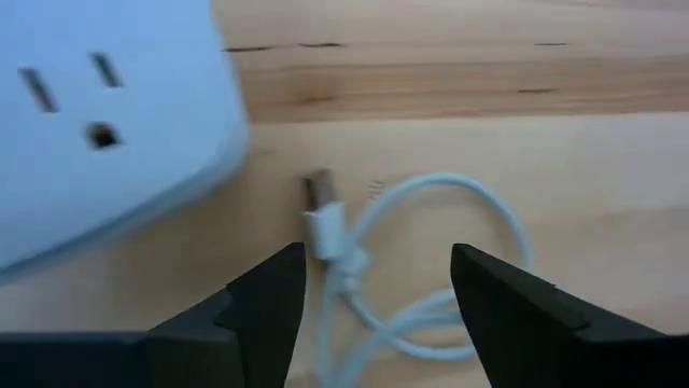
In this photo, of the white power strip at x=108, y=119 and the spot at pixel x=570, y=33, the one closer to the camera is the white power strip at x=108, y=119.
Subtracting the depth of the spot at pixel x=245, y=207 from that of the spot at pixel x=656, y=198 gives 1.9 in.
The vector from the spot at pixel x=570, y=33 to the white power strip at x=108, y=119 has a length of 6.7 in.
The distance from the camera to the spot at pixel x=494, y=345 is 3.2 in.
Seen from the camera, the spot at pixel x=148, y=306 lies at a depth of 4.5 in.
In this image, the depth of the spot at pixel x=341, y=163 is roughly 4.9 in.
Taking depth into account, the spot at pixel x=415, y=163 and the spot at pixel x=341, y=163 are 1.1 in apart.
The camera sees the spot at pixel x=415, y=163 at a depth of 5.2 in.
